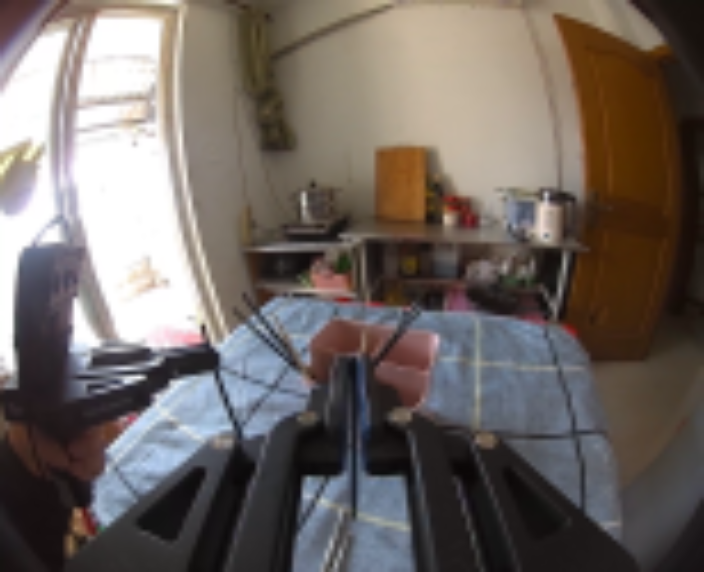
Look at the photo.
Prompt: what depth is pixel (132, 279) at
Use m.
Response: 2.95m

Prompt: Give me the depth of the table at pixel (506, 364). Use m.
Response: 0.41m

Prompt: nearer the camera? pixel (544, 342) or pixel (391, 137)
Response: pixel (544, 342)

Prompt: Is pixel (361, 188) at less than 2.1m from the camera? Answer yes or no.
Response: yes

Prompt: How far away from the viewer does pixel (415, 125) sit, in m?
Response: 1.32m

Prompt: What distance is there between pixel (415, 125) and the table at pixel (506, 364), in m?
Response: 1.44m

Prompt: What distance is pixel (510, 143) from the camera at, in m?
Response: 1.15m

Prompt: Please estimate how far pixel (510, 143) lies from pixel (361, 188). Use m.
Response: 0.97m

